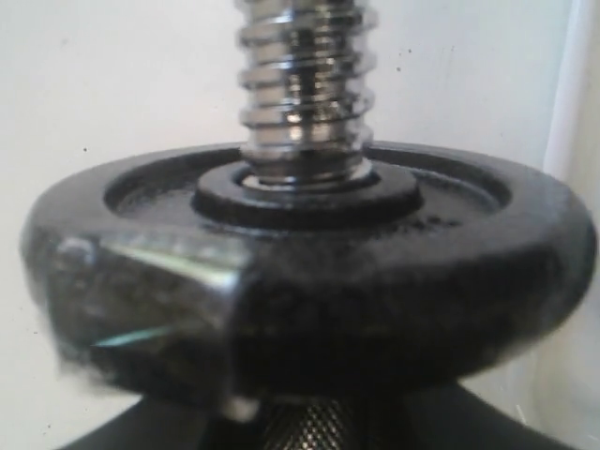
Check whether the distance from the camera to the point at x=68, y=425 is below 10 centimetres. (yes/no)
No
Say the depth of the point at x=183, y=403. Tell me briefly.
The point at x=183, y=403 sits about 7.0 centimetres away.
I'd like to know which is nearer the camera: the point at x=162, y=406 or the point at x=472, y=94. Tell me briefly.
The point at x=162, y=406 is in front.
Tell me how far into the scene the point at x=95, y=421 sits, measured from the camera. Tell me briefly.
About 20.8 centimetres.
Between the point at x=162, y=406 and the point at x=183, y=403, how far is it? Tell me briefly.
About 0.3 centimetres, straight-line.
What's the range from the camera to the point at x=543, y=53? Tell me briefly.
Depth: 15.9 centimetres.
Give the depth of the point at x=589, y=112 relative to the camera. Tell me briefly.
About 15.8 centimetres.
